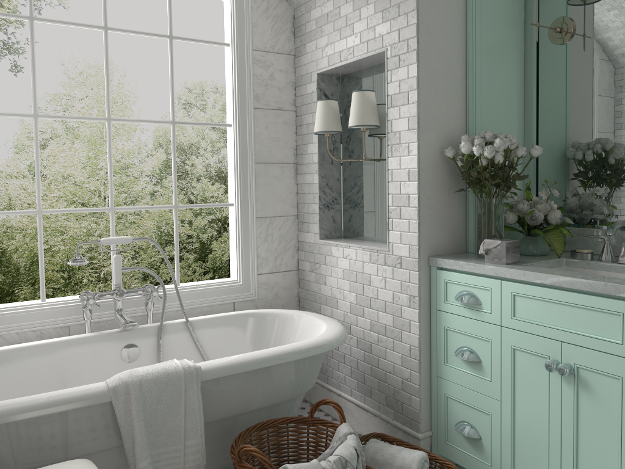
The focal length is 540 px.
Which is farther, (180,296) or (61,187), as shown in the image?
(61,187)

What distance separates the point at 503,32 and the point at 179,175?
641 centimetres

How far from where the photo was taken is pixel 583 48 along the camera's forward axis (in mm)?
2833

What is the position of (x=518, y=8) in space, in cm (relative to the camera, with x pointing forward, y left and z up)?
(307, -117, 116)

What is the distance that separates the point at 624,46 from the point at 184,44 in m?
7.10

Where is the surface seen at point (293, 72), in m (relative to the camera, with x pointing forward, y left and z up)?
(3.75, 0.13, 0.96)

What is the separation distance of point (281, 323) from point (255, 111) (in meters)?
1.40

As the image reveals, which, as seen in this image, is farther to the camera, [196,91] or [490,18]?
[196,91]

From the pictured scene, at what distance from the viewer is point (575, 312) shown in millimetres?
2166

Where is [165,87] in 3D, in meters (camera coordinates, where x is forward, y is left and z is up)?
(8.39, 2.29, 1.92)

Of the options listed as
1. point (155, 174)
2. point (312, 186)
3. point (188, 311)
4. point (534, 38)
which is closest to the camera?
point (534, 38)

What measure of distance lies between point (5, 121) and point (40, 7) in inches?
65.1

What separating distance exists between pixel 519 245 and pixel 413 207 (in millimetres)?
551

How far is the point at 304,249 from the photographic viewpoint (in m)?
3.75

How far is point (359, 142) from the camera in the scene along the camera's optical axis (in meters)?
3.48

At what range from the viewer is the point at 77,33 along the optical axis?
770 cm

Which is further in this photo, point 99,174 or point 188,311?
point 99,174

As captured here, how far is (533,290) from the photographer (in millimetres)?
2320

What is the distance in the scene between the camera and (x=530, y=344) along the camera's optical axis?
234 cm

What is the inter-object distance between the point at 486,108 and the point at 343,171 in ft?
3.45

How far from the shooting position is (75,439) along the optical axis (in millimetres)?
2104

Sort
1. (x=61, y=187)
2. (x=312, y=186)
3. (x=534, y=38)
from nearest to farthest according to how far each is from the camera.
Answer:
(x=534, y=38), (x=312, y=186), (x=61, y=187)

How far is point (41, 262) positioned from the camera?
2.97m
